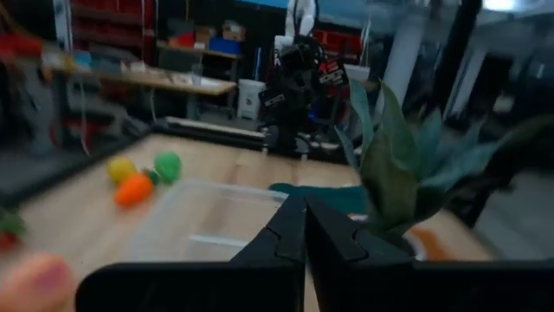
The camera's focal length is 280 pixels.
<question>How far would the fingers have to move in a straight line to touch the carrot at (135, 190)? No need to be exact.</question>
<answer>Close to 16in.</answer>
